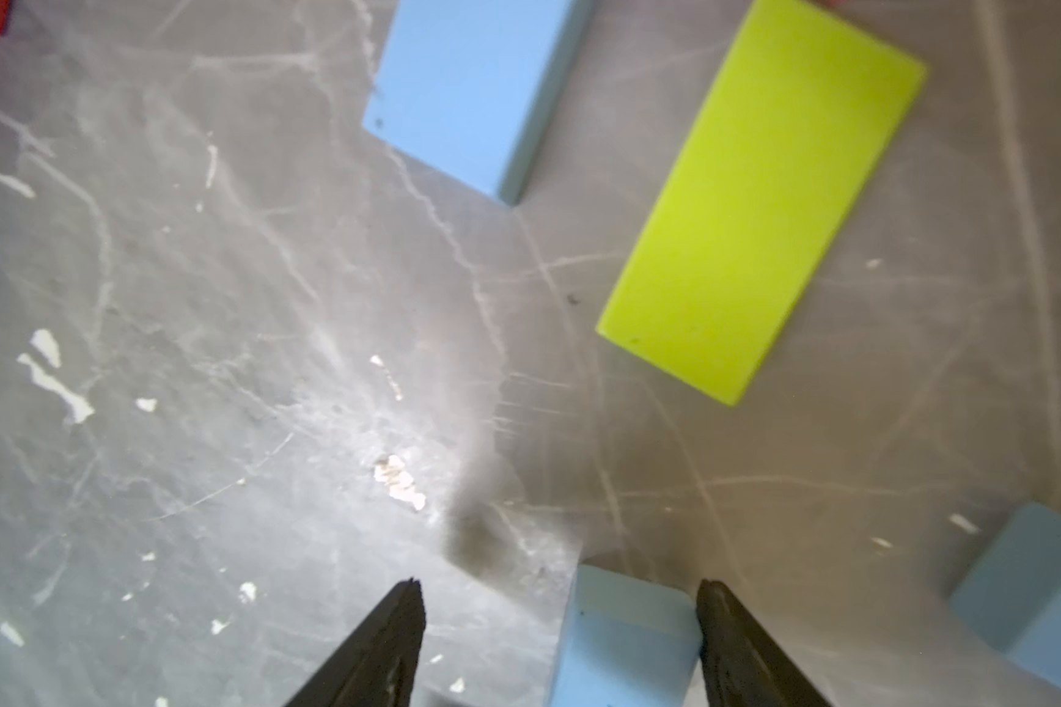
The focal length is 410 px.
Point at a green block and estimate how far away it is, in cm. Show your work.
Location: (813, 93)
Endpoints: (679, 155), (832, 237)
Size in pixels = √((832 - 679)² + (237 - 155)²) = 174 px
Real size ≈ 3.1 cm
Depth = focal length · real size / size in pixels = 410 · 3.1 / 174 = 7.3 cm
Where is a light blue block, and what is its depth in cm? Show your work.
Location: (629, 645)
Endpoints: (559, 648), (691, 678)
Size in pixels = √((691 - 559)² + (678 - 648)²) = 135 px
Real size ≈ 2.8 cm
Depth = focal length · real size / size in pixels = 410 · 2.8 / 135 = 8.5 cm
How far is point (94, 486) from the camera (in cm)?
11.6
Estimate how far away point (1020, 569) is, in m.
0.09
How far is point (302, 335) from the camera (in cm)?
10.2
